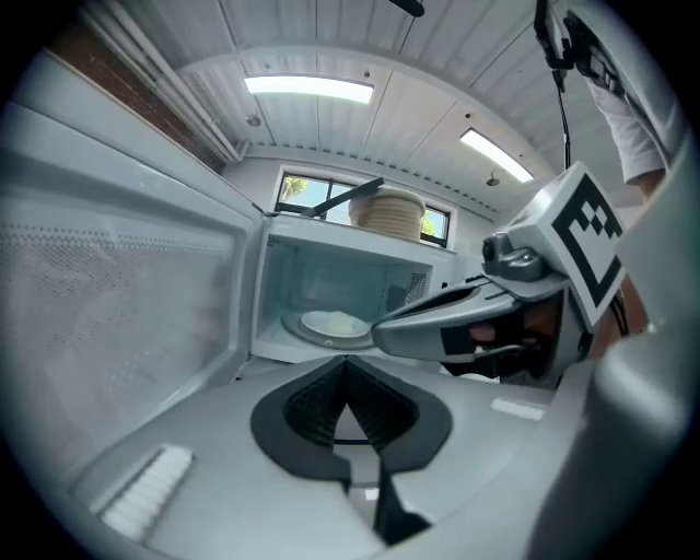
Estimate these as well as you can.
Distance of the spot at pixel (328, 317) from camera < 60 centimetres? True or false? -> true
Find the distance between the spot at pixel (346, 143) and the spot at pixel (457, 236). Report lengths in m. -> 2.62 metres or so.
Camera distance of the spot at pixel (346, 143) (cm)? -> The camera is 210 centimetres from the spot at pixel (346, 143).
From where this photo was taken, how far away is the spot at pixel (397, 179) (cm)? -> 257 centimetres from the camera.
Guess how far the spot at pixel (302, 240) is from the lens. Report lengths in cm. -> Estimated at 24 centimetres.
